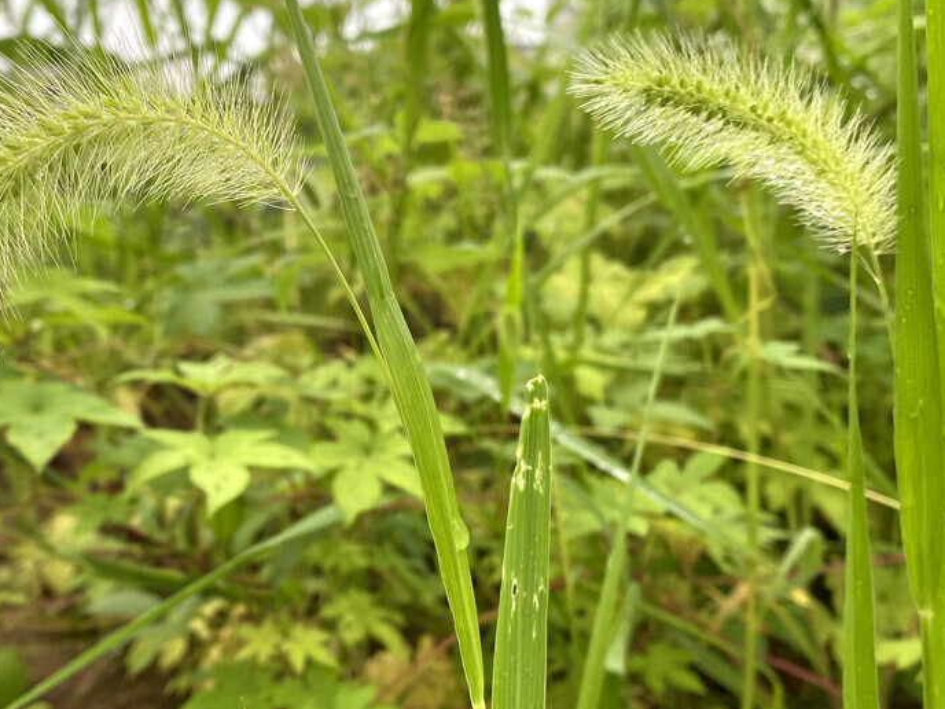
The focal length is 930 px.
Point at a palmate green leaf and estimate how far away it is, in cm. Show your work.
Location: (217, 460)
Edge pixels: (132, 471), (308, 458)
Size in pixels = √((308 - 132)² + (471 - 458)²) = 176 px
Real size ≈ 5.6 cm
Distance = focal length × real size / size in pixels = 930 × 5.6 / 176 = 29.6 cm
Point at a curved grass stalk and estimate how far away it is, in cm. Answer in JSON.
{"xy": [11, 223], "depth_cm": 19.4}
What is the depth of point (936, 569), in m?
0.186
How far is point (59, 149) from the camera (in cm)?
18.4
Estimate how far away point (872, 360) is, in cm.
40.5
